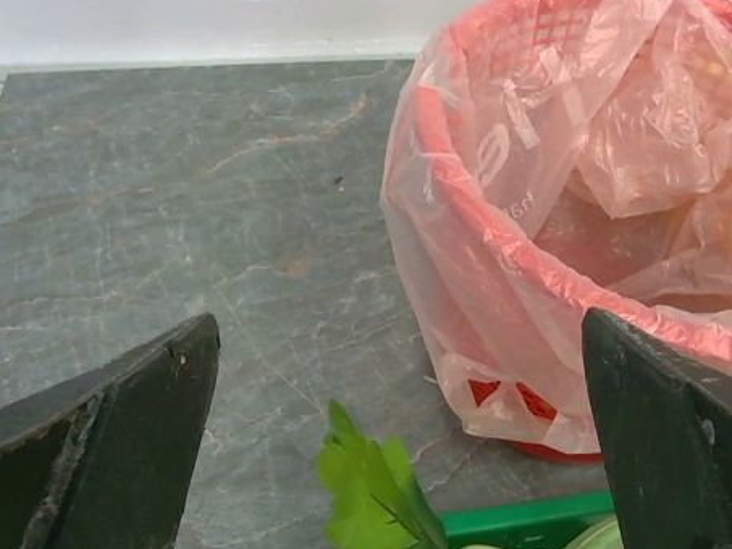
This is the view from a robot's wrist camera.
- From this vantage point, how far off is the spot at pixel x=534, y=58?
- Around 36.3 centimeters.
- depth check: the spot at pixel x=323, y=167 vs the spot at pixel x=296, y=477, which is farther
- Farther: the spot at pixel x=323, y=167
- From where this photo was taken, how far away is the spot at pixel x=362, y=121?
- Maybe 59.6 centimeters.
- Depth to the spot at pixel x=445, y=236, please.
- That's 25.3 centimeters.
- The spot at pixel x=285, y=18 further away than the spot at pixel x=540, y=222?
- Yes
